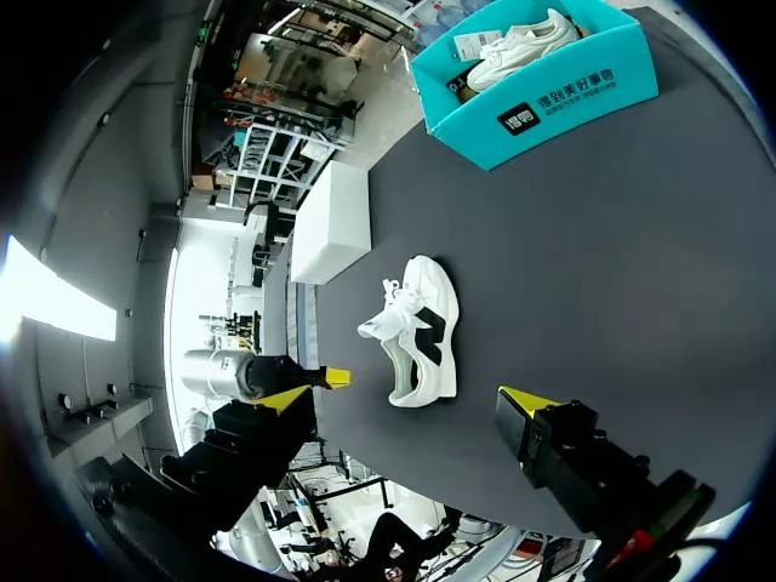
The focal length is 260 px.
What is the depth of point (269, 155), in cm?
338.6
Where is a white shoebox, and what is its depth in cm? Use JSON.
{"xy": [332, 235], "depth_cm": 64.8}
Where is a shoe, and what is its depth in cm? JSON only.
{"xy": [414, 327], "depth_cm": 43.8}
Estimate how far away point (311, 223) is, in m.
0.777
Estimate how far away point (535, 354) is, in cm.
34.8
